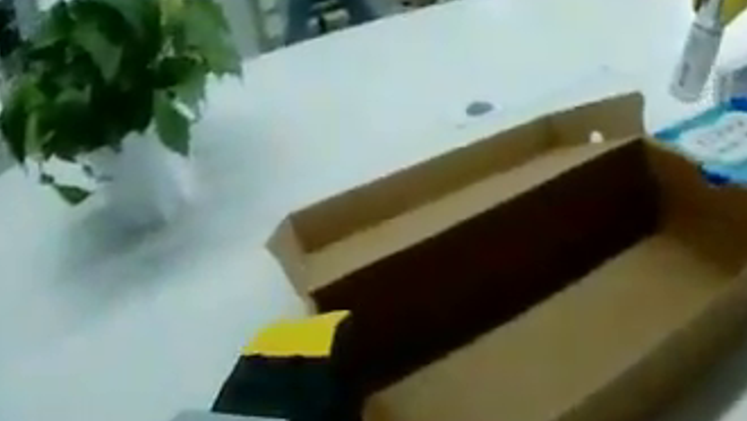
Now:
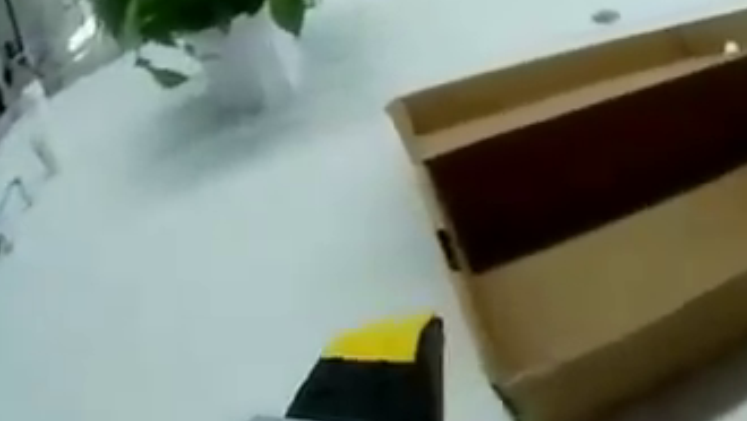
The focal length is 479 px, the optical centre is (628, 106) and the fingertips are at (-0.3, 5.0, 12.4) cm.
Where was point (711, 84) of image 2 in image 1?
[580, 181]
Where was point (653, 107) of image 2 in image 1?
[520, 215]
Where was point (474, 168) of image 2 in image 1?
[360, 293]
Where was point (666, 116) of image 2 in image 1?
[535, 221]
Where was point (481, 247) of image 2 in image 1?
[377, 367]
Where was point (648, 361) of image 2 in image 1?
out of view
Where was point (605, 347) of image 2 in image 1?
out of view
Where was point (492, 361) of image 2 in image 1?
out of view
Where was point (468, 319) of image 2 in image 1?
out of view
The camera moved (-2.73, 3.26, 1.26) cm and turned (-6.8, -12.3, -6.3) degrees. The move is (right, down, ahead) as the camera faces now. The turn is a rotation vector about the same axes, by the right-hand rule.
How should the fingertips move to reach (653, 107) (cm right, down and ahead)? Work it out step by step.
Match in image 1: (520, 215)
Lens distortion: too large to triangulate
Depth by eye ≈ 33.5 cm
Right of the camera = (x − centre x) × depth ÷ focal length = (653 − 628) × 33.5 ÷ 479 = 1.7 cm
Down from the camera = (y − centre y) × depth ÷ focal length = (107 − 106) × 33.5 ÷ 479 = 0.1 cm
Offset = (right, down, depth) − fingertips = (1.7, 0.1, 33.5) − (-0.3, 5.0, 12.4) = (2.0, -4.9, 21.1) cm
Between the fingers? no
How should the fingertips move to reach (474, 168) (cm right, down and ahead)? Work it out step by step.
Match in image 1: (360, 293)
Lens distortion: too large to triangulate
Depth by eye ≈ 28.3 cm
Right of the camera ≈ -9.5 cm
Down from the camera ≈ 3.8 cm
Offset = (right, down, depth) − fingertips = (-9.5, 3.8, 28.3) − (-0.3, 5.0, 12.4) = (-9.2, -1.2, 15.9) cm
Between the fingers? no
